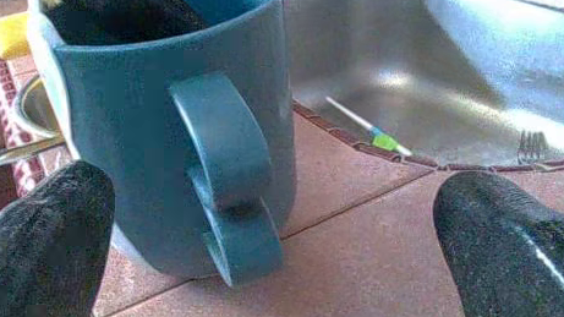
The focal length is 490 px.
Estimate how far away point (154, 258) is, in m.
0.161
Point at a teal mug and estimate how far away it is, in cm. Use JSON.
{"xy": [184, 118], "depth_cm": 12.1}
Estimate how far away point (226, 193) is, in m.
0.118
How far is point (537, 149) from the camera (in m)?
0.471
